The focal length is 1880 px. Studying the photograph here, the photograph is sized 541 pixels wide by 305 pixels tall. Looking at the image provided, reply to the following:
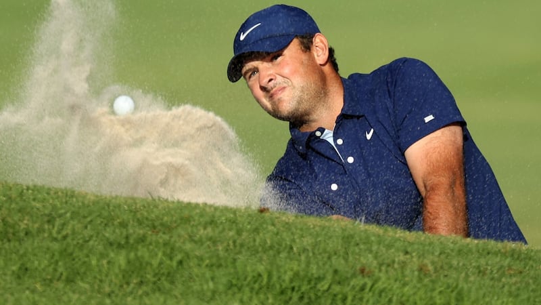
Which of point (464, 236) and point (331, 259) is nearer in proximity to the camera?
point (331, 259)

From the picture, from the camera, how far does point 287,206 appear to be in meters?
14.0

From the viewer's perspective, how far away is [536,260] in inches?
399

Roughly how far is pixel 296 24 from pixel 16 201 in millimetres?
3463

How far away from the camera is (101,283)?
8164mm

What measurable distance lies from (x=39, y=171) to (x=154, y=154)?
2.05 meters

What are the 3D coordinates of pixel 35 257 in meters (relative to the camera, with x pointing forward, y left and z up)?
(8.65, 1.08, -0.48)

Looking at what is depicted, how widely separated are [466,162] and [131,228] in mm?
3747

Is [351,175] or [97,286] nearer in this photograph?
[97,286]

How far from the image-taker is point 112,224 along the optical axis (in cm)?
971

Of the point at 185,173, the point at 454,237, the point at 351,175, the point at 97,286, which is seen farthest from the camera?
the point at 185,173

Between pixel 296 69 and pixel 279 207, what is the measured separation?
149 centimetres

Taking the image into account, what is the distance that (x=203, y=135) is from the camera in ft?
66.0

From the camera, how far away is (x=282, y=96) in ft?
42.3

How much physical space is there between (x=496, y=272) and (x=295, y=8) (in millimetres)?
4801

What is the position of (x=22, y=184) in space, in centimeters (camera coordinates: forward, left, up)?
(1184, 156, -20)

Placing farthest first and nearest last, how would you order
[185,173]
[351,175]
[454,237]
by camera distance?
[185,173]
[351,175]
[454,237]

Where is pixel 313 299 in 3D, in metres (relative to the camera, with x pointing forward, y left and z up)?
(7.93, -0.18, -0.62)

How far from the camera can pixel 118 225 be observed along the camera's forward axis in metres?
9.66

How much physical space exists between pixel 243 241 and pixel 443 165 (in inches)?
107

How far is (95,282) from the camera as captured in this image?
8203 millimetres

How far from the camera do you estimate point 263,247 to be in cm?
913

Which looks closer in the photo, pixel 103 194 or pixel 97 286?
pixel 97 286
